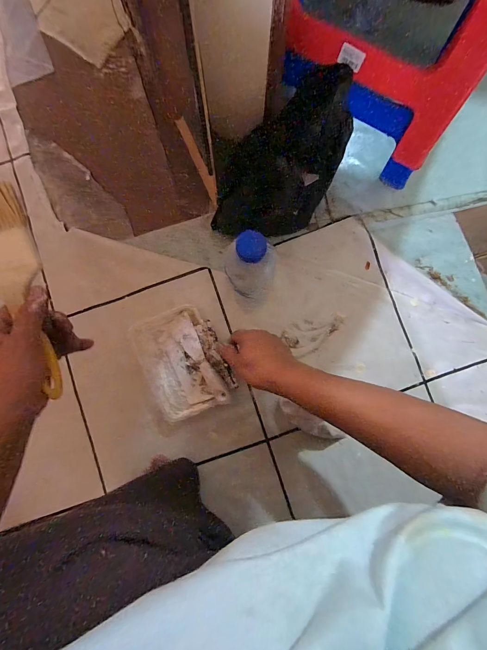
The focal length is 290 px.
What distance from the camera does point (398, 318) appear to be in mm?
513

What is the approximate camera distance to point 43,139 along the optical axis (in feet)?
1.80

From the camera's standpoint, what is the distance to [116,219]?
0.53 metres

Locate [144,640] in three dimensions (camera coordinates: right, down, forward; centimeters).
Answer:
(-4.7, 15.0, 13.9)

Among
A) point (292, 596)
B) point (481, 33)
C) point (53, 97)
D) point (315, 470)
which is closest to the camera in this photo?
point (292, 596)

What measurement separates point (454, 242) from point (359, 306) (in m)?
0.22

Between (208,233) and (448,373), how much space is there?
0.49m

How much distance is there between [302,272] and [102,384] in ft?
1.32

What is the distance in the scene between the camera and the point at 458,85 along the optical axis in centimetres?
36.7

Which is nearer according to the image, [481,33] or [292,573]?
[292,573]

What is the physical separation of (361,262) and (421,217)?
14.5 centimetres

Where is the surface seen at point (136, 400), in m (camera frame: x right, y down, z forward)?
(-0.184, 0.130, 0.504)

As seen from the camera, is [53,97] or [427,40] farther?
[53,97]

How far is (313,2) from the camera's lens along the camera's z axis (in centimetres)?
36.9

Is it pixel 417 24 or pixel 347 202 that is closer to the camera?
pixel 417 24

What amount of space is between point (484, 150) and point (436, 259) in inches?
9.30

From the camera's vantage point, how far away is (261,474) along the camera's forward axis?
1.619 ft

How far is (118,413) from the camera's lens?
19.85 inches

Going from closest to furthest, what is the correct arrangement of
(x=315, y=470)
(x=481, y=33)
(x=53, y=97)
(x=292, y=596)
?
(x=292, y=596) → (x=481, y=33) → (x=315, y=470) → (x=53, y=97)

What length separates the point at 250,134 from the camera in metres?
0.46

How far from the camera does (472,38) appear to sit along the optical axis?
326 millimetres

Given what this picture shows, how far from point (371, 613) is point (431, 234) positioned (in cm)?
56.2

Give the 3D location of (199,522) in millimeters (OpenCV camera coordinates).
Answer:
(-67, 303, 448)
